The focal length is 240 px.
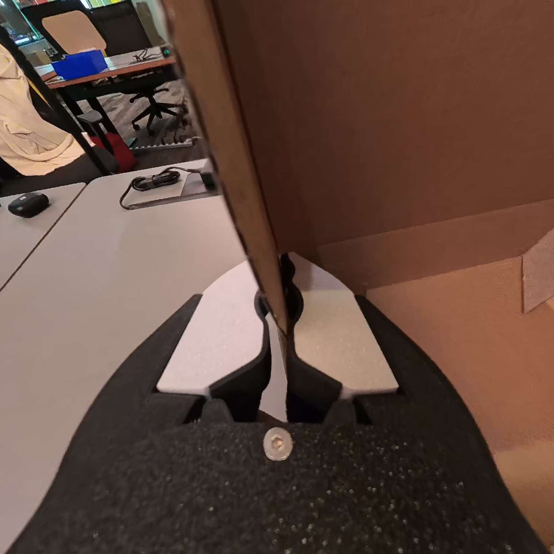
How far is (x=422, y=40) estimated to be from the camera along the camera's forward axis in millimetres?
94

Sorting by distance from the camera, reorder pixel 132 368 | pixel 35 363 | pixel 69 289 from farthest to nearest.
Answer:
pixel 69 289, pixel 35 363, pixel 132 368

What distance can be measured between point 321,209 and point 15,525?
1.229 feet

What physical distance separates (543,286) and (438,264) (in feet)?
0.31

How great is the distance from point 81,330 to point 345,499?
0.41 m

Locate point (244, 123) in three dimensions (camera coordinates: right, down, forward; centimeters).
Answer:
(-1.5, -7.5, 11.8)

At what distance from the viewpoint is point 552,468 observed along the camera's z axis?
0.596 feet

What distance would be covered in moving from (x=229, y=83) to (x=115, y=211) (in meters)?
0.53

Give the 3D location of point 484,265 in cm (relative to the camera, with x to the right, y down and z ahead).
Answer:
(23.1, -1.3, 26.7)

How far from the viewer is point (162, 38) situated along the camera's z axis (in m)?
4.05

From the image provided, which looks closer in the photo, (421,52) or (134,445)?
(134,445)

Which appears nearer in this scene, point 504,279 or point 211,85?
point 211,85

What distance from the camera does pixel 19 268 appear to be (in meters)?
0.47

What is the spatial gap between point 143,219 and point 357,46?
1.641 ft

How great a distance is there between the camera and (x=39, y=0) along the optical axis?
403.4 centimetres

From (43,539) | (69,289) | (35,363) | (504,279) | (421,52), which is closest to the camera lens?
(43,539)

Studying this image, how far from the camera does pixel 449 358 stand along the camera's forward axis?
0.777 feet

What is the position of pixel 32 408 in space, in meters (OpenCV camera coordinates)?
(-0.280, 0.150, 0.288)

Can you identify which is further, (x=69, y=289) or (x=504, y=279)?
(x=69, y=289)

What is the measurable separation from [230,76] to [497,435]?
0.31 metres

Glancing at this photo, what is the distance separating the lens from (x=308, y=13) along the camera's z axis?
82mm

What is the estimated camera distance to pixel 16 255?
0.50 meters

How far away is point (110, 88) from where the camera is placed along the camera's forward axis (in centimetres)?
196.4
